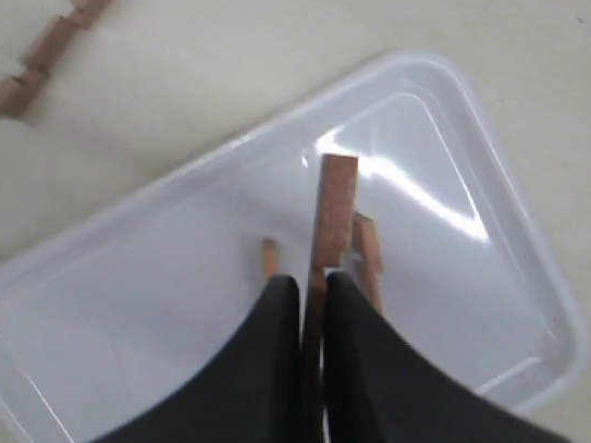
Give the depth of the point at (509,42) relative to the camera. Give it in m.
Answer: Roughly 0.250m.
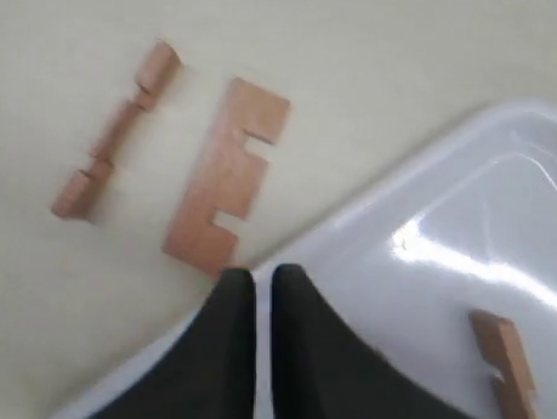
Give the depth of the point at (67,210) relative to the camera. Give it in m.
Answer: Roughly 0.216m.
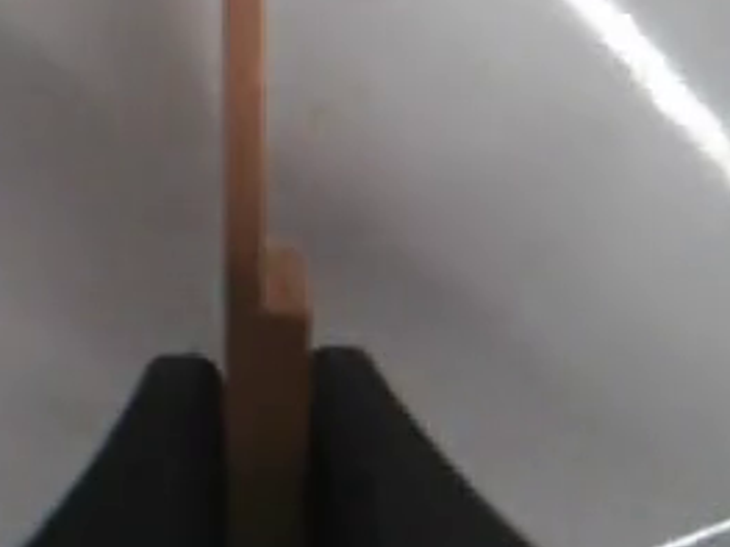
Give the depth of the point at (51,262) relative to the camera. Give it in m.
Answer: Roughly 0.131m.
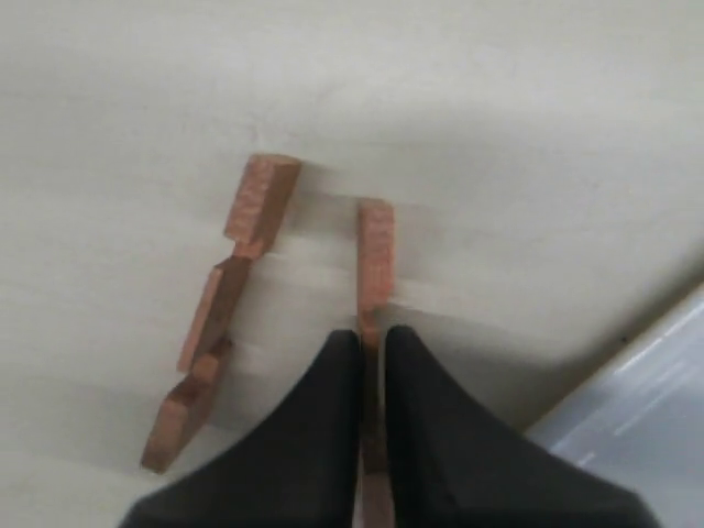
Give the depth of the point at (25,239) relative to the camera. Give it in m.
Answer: Roughly 0.141m.
